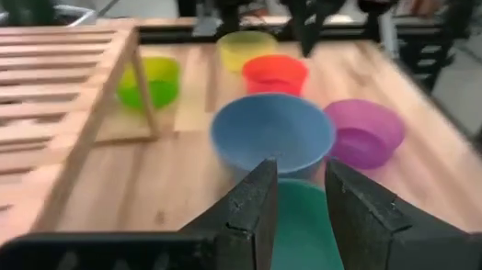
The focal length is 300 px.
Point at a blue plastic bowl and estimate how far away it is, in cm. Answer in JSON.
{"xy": [269, 125], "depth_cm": 42.9}
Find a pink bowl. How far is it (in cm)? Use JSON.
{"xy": [369, 125], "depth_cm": 45.8}
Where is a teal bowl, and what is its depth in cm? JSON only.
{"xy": [305, 254], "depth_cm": 29.3}
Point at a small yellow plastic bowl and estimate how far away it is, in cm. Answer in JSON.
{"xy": [245, 45], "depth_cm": 65.8}
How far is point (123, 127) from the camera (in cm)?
45.7
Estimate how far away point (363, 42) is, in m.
0.752
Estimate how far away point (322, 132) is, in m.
0.378
